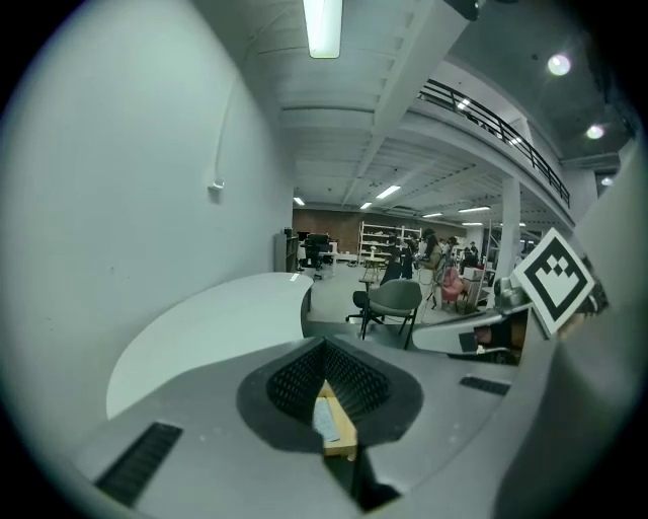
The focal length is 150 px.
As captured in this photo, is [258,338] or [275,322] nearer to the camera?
[258,338]

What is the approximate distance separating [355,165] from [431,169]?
1.645 m

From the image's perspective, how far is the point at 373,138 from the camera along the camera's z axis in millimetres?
1818

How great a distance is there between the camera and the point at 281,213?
2002 millimetres

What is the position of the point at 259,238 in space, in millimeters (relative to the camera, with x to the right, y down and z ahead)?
(-593, -230, 1382)

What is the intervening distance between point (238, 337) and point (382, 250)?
15.814 ft

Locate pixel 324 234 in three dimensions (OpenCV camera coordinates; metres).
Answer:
(0.062, -0.853, 4.568)

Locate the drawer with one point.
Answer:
(341,434)

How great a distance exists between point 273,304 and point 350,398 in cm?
64.5

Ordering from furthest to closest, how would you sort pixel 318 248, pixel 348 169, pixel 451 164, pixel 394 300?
pixel 318 248
pixel 348 169
pixel 451 164
pixel 394 300

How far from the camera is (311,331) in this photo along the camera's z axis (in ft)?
5.374

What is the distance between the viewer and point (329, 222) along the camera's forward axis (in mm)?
4872

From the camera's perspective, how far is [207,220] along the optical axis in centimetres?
68.0

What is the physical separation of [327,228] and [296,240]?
269.7 cm

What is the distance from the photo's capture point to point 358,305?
6.975 feet

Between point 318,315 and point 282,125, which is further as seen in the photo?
point 318,315

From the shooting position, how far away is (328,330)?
5.535 feet

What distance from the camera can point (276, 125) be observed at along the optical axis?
1.324 meters
